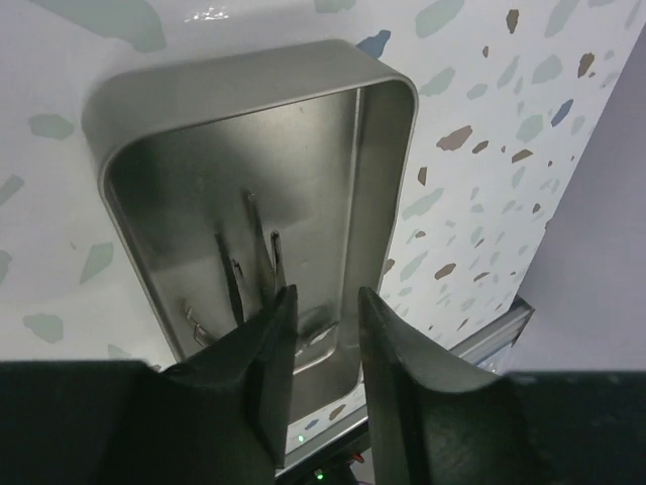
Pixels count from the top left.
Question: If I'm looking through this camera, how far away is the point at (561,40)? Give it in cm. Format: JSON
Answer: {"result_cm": 18}

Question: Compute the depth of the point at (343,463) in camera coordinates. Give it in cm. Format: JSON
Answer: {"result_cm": 43}

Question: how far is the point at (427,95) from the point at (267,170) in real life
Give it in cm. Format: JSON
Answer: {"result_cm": 7}

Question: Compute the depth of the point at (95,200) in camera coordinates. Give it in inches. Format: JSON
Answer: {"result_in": 5}

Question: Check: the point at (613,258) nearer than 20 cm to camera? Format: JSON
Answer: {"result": false}

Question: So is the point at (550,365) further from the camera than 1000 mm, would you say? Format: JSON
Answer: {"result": false}

